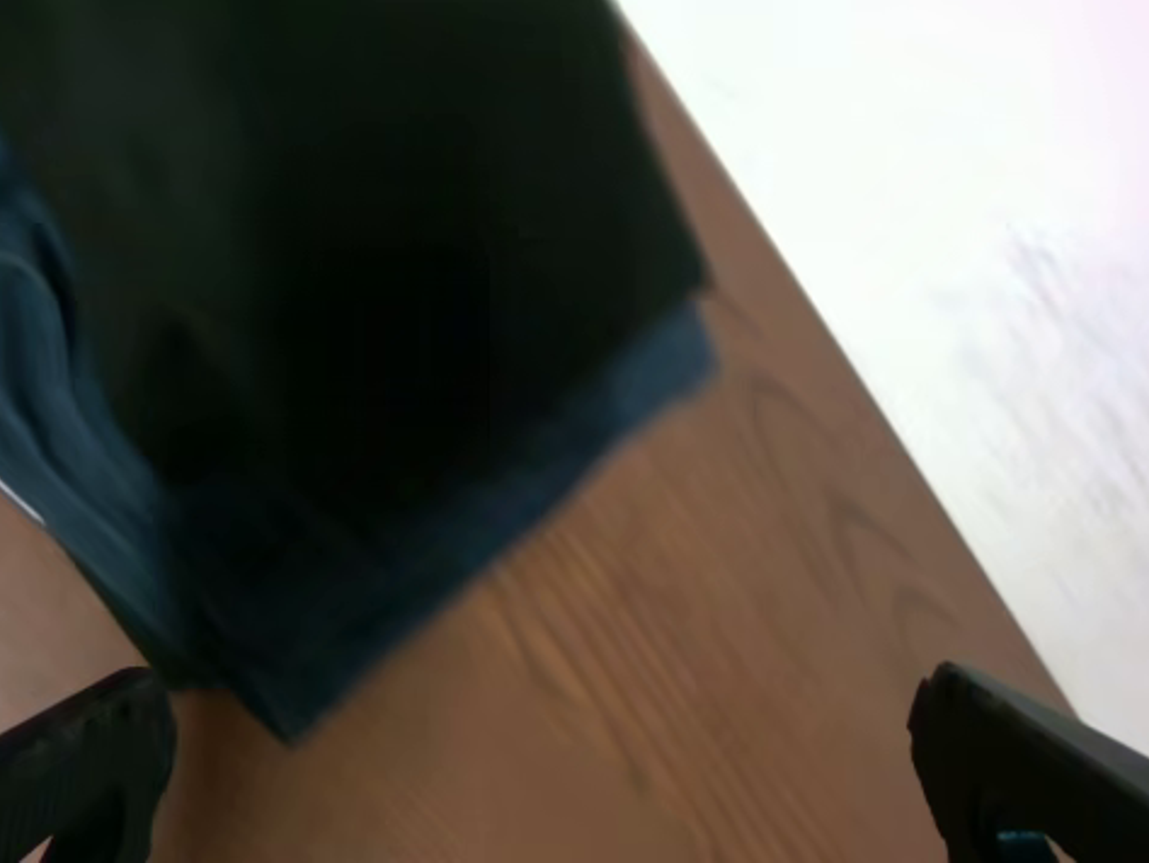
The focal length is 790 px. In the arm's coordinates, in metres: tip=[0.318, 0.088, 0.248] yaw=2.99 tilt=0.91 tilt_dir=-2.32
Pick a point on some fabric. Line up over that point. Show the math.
Fabric: at (267, 580)
Where the gripper would land: (138, 648)
Gap right in the picture ~ 0.021 m
Gap up in the picture ~ 0.022 m
Picture right, in the arm's axes = (cos(yaw), sin(yaw)) = (cos(2.99), sin(2.99)) = (-0.989, 0.151)
Picture up, in the arm's axes = (-sin(yaw), cos(yaw)) = (-0.151, -0.989)
Move = gap right * picture right + gap up * picture up = 0.021 * (-0.989, 0.151) + 0.022 * (-0.151, -0.989) = (-0.024, -0.019) m
Goal = tip + move = (0.318, 0.088) + (-0.024, -0.019) = (0.294, 0.069) m
Distance to move = sqrt((-0.024)**2 + (-0.019)**2) = 0.031 m
Lined up already (within 0.02 m)? 0.031 >= 0.02, so no
